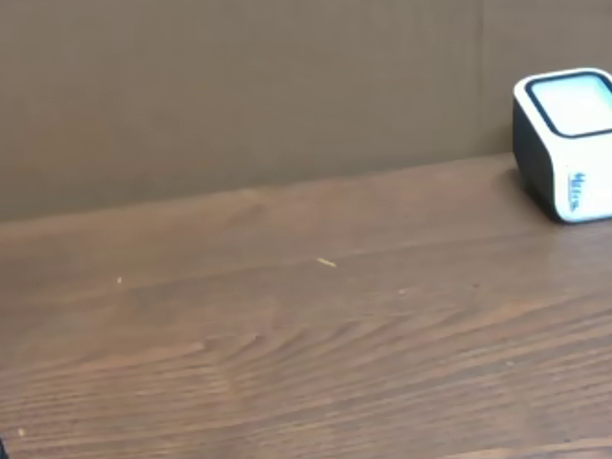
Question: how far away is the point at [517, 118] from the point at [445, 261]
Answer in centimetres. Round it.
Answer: Just about 15 cm.

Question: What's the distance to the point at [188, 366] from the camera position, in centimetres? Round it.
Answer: It's about 38 cm away.

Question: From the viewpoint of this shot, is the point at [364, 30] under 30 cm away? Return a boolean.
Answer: false

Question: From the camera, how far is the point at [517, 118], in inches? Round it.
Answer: It's about 20 in away.

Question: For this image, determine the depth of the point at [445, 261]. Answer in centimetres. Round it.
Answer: 45 cm, roughly.

